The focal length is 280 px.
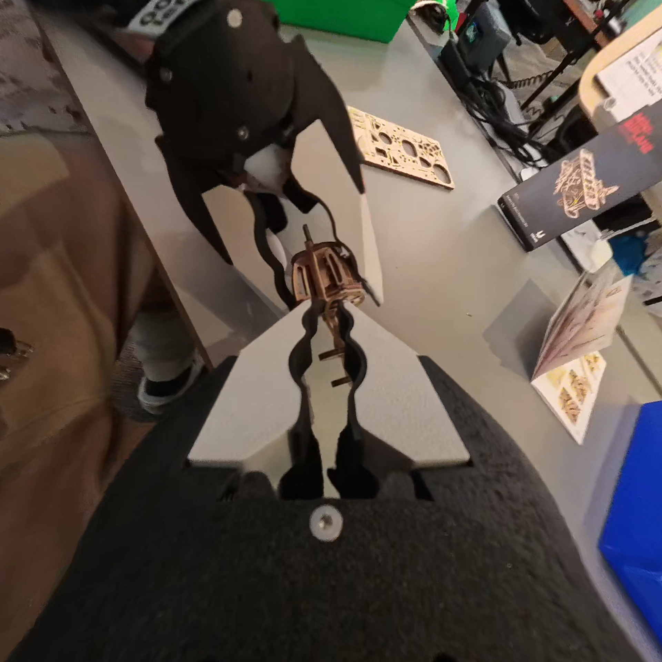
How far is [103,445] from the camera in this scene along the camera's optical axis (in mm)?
208

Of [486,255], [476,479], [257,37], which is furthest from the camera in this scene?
[486,255]

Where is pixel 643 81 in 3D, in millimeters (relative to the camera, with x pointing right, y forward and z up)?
(421, 374, 336)

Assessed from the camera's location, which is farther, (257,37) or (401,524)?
(257,37)

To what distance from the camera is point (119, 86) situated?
0.755 feet

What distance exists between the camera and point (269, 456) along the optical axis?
66mm

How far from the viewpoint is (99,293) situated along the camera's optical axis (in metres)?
0.257

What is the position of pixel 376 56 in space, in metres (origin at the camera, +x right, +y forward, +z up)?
(0.072, 0.439, 0.434)

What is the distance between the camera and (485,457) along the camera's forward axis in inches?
2.52

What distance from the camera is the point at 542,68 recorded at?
2.993 meters

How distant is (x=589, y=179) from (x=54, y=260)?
2.028ft

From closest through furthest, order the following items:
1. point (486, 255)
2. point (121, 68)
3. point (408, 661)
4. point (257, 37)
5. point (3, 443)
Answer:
point (408, 661) < point (257, 37) < point (3, 443) < point (121, 68) < point (486, 255)

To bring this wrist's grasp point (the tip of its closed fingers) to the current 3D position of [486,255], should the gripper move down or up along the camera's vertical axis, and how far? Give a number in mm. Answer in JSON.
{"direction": "up", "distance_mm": 87}

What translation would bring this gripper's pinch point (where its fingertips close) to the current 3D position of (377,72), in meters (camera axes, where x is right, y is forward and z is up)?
(0.071, 0.269, 0.377)

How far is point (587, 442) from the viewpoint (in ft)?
1.086

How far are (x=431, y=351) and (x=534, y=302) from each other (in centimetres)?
22.5

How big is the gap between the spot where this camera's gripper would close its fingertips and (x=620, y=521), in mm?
389

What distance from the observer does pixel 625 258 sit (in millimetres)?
1744

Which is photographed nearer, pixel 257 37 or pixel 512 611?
pixel 512 611

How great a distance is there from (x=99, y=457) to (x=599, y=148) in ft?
2.118

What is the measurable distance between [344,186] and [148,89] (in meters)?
0.105

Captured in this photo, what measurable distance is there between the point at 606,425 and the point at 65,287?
61.6 cm

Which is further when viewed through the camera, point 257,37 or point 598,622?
point 257,37

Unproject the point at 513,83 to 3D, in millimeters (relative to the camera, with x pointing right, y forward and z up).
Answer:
(1309, 1995, 1780)

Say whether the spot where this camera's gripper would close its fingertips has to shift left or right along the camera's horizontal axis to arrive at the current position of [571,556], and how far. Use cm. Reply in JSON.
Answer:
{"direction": "right", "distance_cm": 4.3}

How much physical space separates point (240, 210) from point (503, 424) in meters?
0.306

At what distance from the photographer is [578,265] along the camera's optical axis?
0.493m
